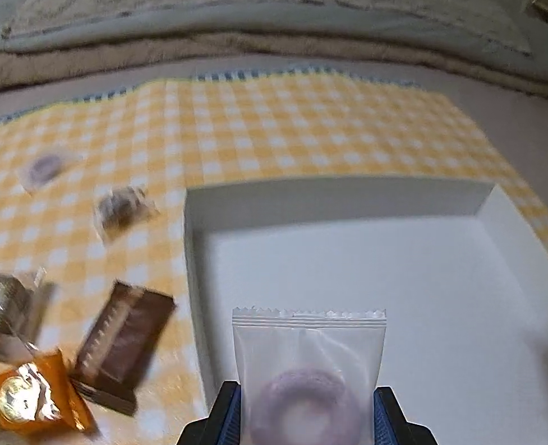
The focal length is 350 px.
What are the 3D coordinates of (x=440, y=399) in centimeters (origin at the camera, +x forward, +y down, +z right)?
(18.1, 10.5, 10.3)

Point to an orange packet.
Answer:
(37, 397)

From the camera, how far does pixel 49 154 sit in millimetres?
340

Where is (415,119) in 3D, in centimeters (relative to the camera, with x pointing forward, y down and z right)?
(44.0, -14.9, 18.4)

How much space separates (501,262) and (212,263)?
24.9cm

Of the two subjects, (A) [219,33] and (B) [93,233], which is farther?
(A) [219,33]

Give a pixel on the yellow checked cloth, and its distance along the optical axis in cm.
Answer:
(306, 128), 38.4 cm

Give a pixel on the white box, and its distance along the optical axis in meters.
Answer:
[340,206], 0.272 meters

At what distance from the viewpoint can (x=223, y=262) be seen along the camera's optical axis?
244mm

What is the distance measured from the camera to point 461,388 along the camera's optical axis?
0.187 meters

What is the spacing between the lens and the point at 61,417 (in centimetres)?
15.0

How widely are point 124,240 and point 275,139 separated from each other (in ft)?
0.596

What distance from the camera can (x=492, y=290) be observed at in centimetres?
24.8

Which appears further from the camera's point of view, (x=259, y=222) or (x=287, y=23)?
(x=287, y=23)

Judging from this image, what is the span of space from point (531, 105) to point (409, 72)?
386 millimetres

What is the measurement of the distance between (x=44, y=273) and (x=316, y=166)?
10.03 inches

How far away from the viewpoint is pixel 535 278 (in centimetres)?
24.6

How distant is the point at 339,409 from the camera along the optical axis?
113 millimetres

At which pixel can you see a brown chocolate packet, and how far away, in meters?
[121, 346], 0.193 meters

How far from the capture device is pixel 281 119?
39.2 cm

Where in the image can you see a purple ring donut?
[306,427]

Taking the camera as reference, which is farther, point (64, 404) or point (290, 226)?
point (290, 226)
